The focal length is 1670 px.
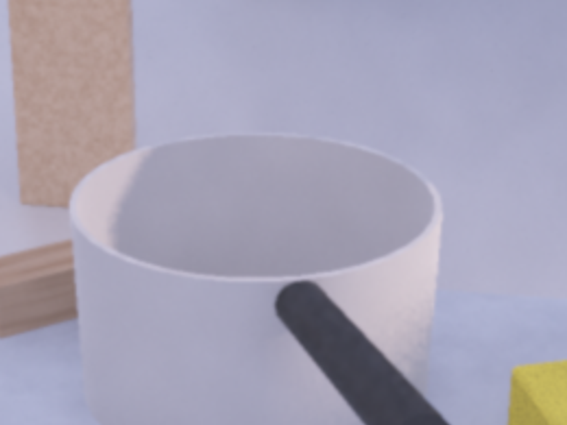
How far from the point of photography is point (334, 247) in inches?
33.53

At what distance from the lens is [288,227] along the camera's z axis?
0.857m

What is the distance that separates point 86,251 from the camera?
2.393ft

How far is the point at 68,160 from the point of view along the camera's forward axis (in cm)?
261.6

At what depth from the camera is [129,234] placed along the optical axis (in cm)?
82.6

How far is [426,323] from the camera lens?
756 millimetres

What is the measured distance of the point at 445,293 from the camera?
890mm

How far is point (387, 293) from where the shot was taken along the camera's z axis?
28.12 inches

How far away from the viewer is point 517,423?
735 mm
